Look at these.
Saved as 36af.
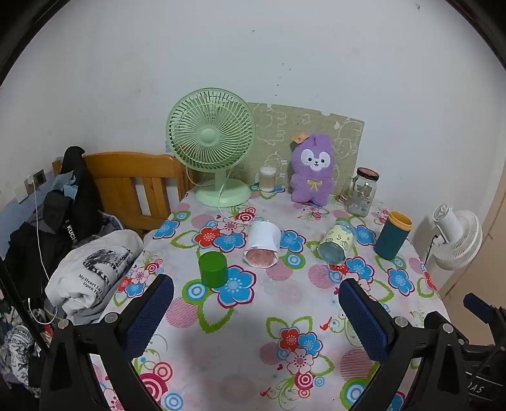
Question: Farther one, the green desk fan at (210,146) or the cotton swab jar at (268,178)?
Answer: The cotton swab jar.

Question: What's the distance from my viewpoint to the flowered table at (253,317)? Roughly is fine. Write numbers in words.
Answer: Two hundred eighty-four millimetres.

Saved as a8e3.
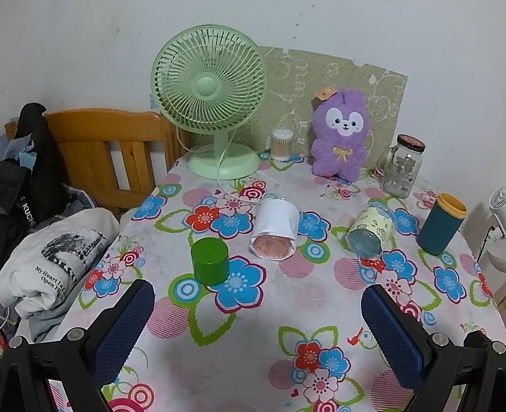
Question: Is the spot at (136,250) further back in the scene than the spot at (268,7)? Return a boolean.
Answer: False

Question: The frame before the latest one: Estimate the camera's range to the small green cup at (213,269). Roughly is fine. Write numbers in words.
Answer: Three hundred fourteen millimetres.

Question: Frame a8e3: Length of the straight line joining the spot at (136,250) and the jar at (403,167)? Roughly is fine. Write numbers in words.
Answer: Five hundred seventy-seven millimetres.

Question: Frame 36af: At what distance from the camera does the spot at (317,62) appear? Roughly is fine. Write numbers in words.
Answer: Four hundred eighty-six millimetres.

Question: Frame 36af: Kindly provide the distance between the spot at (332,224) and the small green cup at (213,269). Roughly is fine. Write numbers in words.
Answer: Three hundred sixty-two millimetres.

